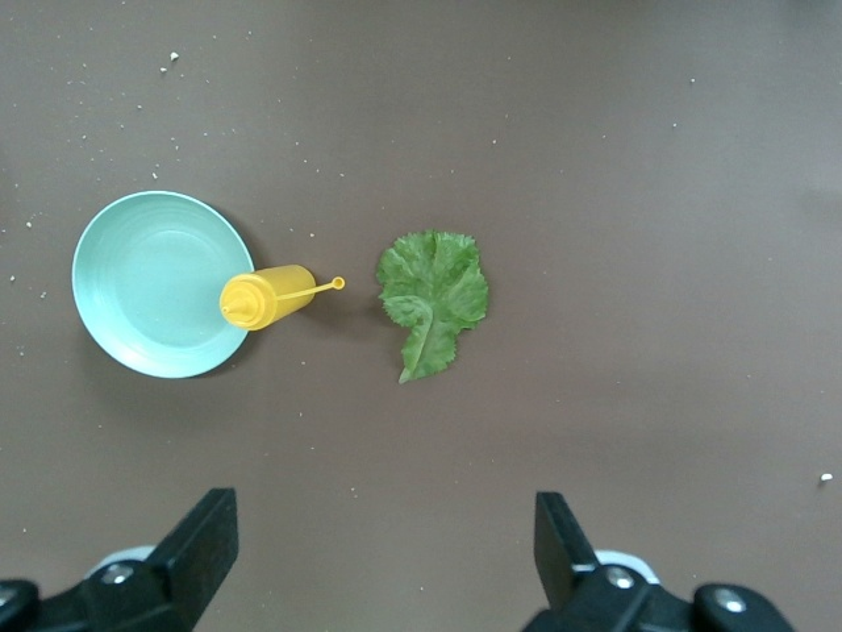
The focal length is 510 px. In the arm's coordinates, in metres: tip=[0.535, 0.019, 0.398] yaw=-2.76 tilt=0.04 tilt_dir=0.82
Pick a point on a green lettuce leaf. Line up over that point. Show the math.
Green lettuce leaf: pixel (434, 295)
Going straight down, the gripper lands at: (422, 327)
Error right in the image ≈ 0.013 m
Error up in the image ≈ 0.032 m
Image right, in the arm's axes = (cos(yaw), sin(yaw)) = (cos(-2.76), sin(-2.76)) = (-0.928, -0.372)
Image up, in the arm's axes = (-sin(yaw), cos(yaw)) = (0.372, -0.928)
Move = error right × image right + error up × image up = 0.013 × (-0.928, -0.372) + 0.032 × (0.372, -0.928) = (0.000, -0.035) m
Goal = tip + move = (0.535, 0.019) + (0.000, -0.035) = (0.535, -0.016) m
Length of the move = √(0.000² + (-0.035)²) = 0.035 m
Lined up before the move (within 0.02 m)? 0.035 ≥ 0.02, so no
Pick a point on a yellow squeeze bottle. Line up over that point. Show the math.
Yellow squeeze bottle: pixel (255, 299)
Going straight down, the gripper lands at: (422, 327)
Error right in the image ≈ -0.129 m
Error up in the image ≈ 0.044 m
Image right, in the arm's axes = (cos(yaw), sin(yaw)) = (cos(-2.76), sin(-2.76)) = (-0.928, -0.372)
Image up, in the arm's axes = (-sin(yaw), cos(yaw)) = (0.372, -0.928)
Move = error right × image right + error up × image up = -0.129 × (-0.928, -0.372) + 0.044 × (0.372, -0.928) = (0.136, 0.007) m
Goal = tip + move = (0.535, 0.019) + (0.136, 0.007) = (0.671, 0.026) m
Length of the move = √(0.136² + 0.007²) = 0.136 m
Lined up before the move (within 0.02 m)? 0.136 ≥ 0.02, so no
